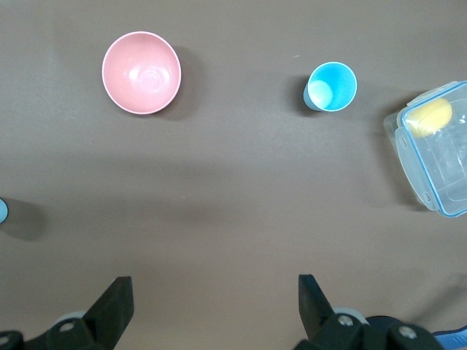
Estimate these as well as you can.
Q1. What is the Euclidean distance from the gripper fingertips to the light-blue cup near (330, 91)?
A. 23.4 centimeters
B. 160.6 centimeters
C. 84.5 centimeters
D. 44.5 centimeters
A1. D. 44.5 centimeters

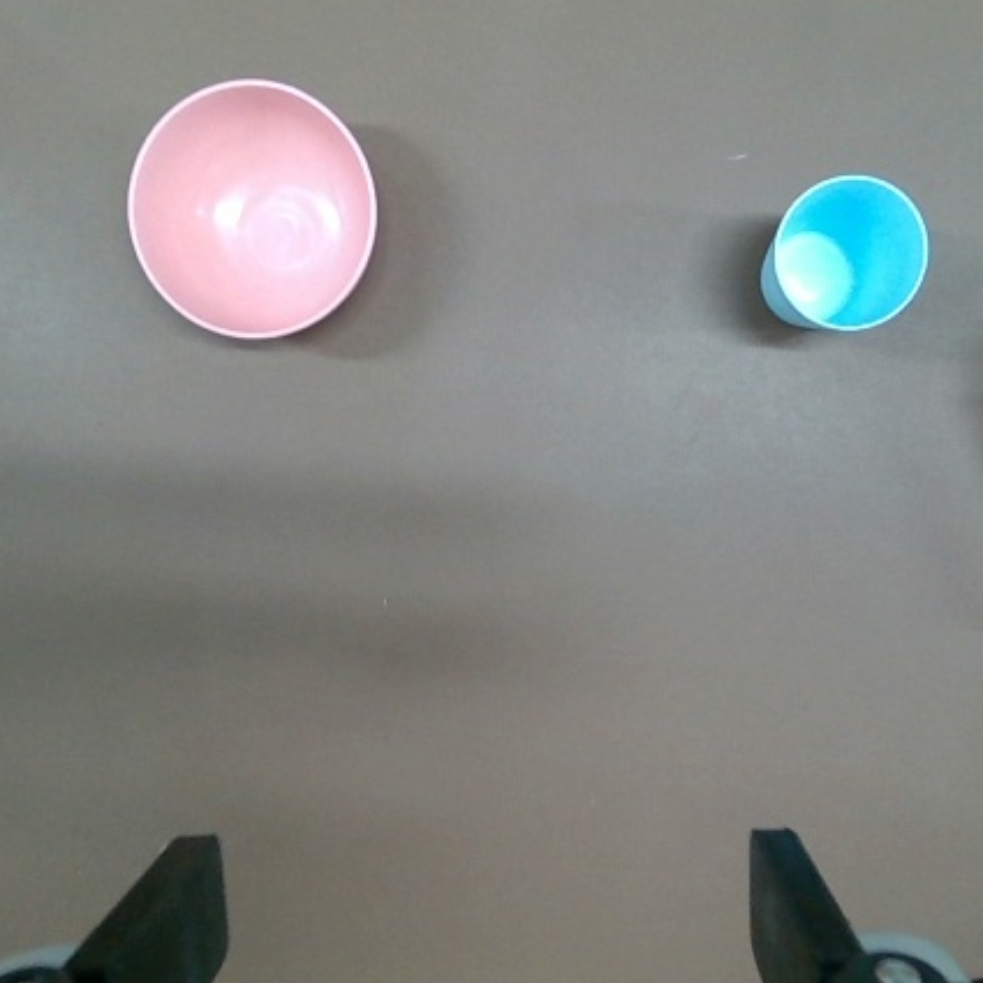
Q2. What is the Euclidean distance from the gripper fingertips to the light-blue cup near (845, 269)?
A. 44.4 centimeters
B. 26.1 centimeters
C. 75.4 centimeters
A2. A. 44.4 centimeters

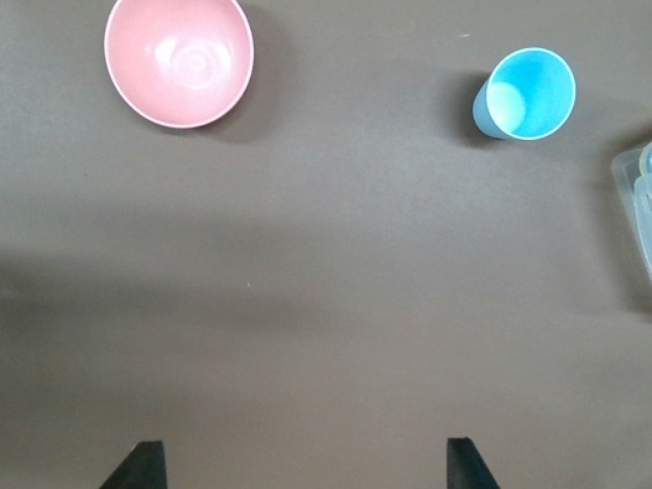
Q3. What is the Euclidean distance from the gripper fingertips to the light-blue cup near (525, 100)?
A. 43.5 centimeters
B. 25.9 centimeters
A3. A. 43.5 centimeters

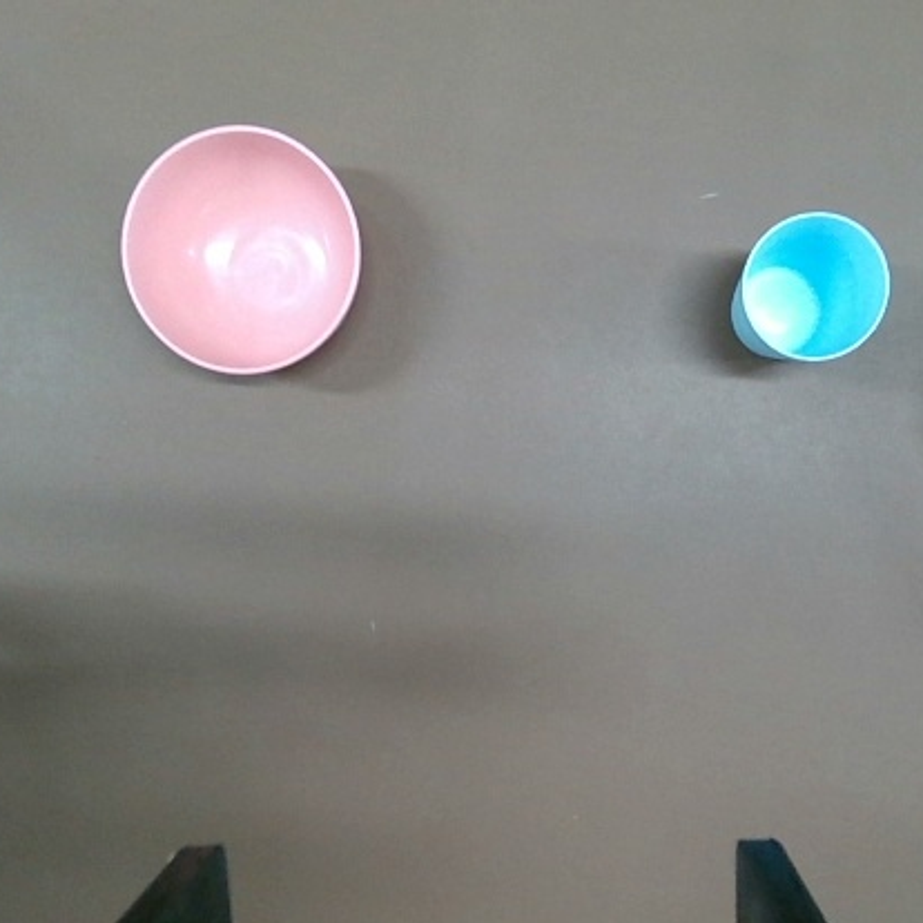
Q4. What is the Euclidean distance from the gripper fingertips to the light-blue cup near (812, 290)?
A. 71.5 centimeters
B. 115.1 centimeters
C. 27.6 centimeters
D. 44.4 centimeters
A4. D. 44.4 centimeters

